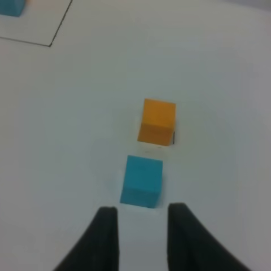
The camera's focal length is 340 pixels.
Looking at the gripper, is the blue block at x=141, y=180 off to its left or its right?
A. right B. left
A. right

